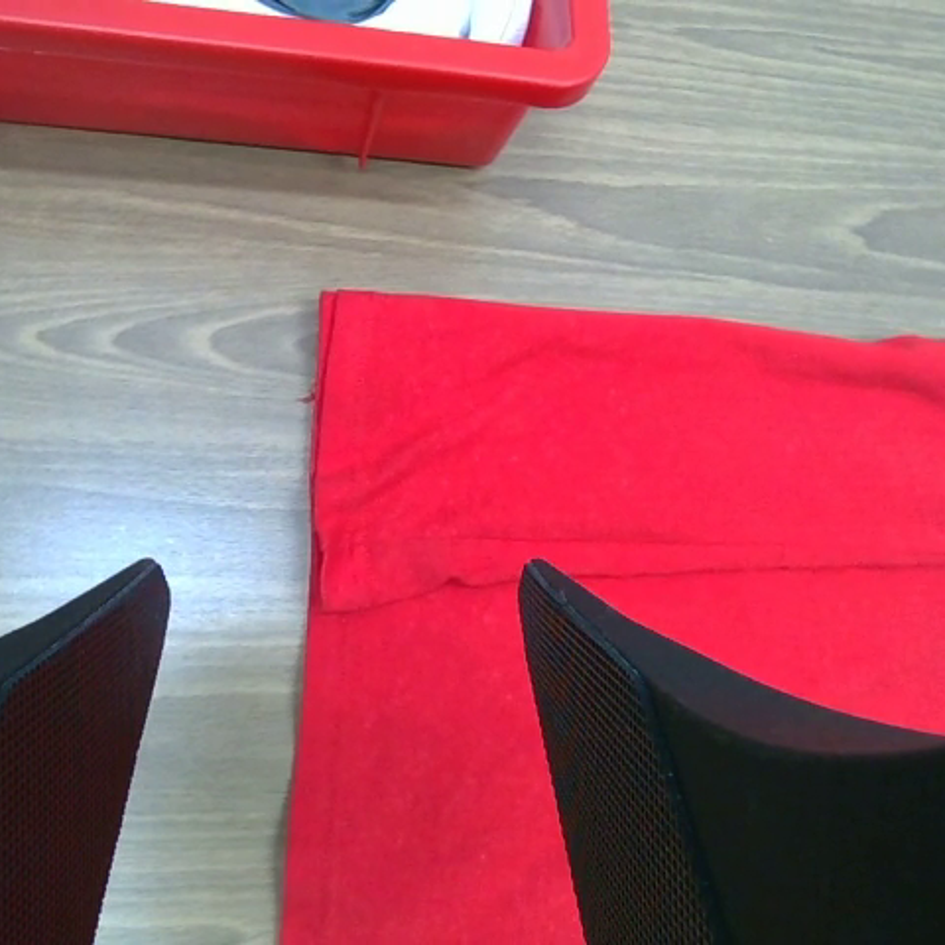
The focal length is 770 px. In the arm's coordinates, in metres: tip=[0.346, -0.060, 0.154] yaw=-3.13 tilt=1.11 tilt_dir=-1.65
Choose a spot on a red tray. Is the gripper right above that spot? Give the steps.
Red tray: pixel (140, 67)
Where the gripper would land: (290, 616)
Gap right in the image ≈ -0.059 m
Gap up in the image ≈ 0.180 m
Image right, in the arm's axes = (cos(yaw), sin(yaw)) = (cos(-3.13), sin(-3.13)) = (-1.000, -0.012)
Image up, in the arm's axes = (-sin(yaw), cos(yaw)) = (0.012, -1.000)
Move = gap right × image right + gap up × image up = -0.059 × (-1.000, -0.012) + 0.180 × (0.012, -1.000) = (0.061, -0.179) m
New position = tip + move = (0.346, -0.060) + (0.061, -0.179) = (0.407, -0.239) m
Distance to move = √(0.061² + (-0.179)²) = 0.189 m
Lined up (within 0.02 m)? 0.189 ≥ 0.02, so no
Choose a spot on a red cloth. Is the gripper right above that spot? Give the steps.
Red cloth: pixel (770, 493)
Where the gripper would land: (290, 616)
Gap right in the image ≈ 0.199 m
Gap up in the image ≈ 0.052 m
Image right, in the arm's axes = (cos(yaw), sin(yaw)) = (cos(-3.13), sin(-3.13)) = (-1.000, -0.012)
Image up, in the arm's axes = (-sin(yaw), cos(yaw)) = (0.012, -1.000)
Move = gap right × image right + gap up × image up = 0.199 × (-1.000, -0.012) + 0.052 × (0.012, -1.000) = (-0.198, -0.054) m
New position = tip + move = (0.346, -0.060) + (-0.198, -0.054) = (0.148, -0.114) m
Distance to move = √((-0.198)² + (-0.054)²) = 0.205 m
Lined up (within 0.02 m)? 0.205 ≥ 0.02, so no
